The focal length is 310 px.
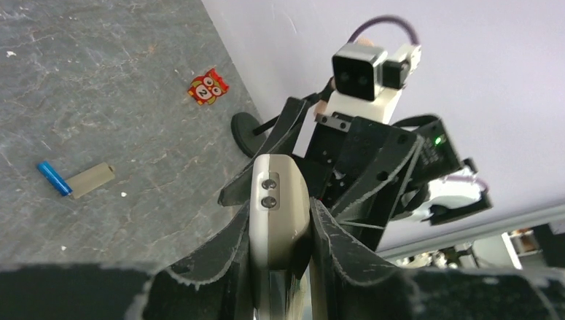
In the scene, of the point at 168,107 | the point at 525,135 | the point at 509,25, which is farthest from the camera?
the point at 525,135

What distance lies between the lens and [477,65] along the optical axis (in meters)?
0.676

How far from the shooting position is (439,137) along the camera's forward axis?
31.3 centimetres

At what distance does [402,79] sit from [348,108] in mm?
52

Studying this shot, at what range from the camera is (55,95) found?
1.285 ft

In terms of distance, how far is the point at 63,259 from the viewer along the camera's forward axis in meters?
0.330

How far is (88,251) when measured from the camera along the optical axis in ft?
1.159

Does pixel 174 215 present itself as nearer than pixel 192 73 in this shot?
Yes

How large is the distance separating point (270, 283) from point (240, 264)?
29 millimetres

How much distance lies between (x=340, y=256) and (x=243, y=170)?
17.6 cm

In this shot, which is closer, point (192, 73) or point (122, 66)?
point (122, 66)

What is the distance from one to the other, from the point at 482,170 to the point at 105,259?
77.8 centimetres

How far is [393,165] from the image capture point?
22.7cm

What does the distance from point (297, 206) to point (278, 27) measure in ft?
2.603

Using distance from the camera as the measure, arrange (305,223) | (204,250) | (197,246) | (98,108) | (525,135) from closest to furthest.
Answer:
(204,250) < (305,223) < (98,108) < (197,246) < (525,135)

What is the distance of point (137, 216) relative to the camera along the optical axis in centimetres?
42.1

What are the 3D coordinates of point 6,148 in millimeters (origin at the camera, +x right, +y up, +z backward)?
(-285, 12, -327)

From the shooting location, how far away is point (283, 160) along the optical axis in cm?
11.9

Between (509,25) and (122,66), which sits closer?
(122,66)

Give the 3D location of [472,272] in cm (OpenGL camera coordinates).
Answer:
(2.1, -1.3, -3.4)

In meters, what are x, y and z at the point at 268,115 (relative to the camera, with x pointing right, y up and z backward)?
(-0.038, 0.122, -0.867)

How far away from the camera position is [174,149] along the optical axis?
52.5 cm

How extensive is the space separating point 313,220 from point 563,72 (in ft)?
2.558
